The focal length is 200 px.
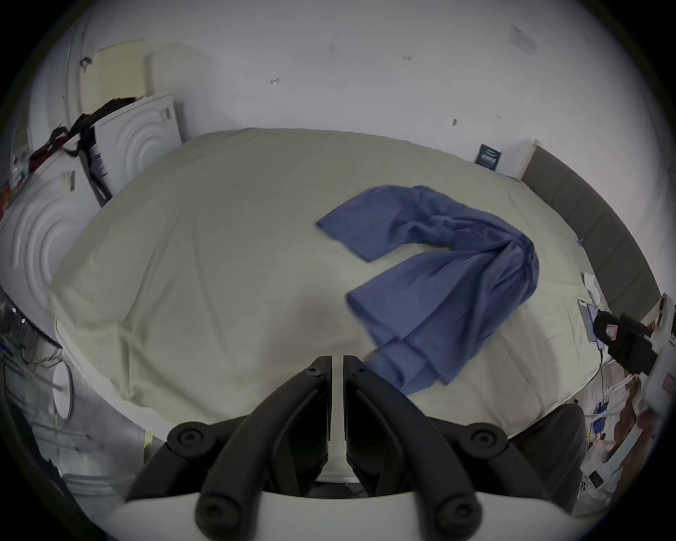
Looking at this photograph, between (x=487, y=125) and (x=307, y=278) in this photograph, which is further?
(x=487, y=125)

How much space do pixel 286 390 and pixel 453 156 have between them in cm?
103.0

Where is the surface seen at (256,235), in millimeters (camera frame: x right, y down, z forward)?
(-125, -55, 285)

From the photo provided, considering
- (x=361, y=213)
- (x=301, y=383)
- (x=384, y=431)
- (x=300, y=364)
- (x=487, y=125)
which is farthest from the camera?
(x=487, y=125)

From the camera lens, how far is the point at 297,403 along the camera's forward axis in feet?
0.211

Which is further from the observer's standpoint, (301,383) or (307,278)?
(307,278)

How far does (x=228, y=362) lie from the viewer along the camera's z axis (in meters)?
0.174

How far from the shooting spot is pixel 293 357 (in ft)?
0.621

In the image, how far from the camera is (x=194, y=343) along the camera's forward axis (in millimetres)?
178

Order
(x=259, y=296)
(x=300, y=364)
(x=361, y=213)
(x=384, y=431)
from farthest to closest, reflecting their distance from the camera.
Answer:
(x=361, y=213) → (x=259, y=296) → (x=300, y=364) → (x=384, y=431)

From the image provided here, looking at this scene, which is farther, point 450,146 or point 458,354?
point 450,146

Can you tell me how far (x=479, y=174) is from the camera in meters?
0.624

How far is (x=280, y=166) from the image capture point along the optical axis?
43.2cm

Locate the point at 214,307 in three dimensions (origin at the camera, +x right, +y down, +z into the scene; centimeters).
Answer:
(-14.8, 4.4, 20.8)

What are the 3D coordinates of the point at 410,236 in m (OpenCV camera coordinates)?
(0.116, -0.057, 0.307)

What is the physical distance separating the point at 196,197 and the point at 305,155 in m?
0.303

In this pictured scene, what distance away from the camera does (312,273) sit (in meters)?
0.252

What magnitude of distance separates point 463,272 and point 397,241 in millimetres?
110

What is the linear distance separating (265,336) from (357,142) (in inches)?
26.76

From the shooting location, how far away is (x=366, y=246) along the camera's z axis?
0.287 m

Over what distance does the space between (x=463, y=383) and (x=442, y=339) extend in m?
0.063

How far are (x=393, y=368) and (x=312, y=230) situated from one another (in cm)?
22.0

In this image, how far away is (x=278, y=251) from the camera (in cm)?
26.9
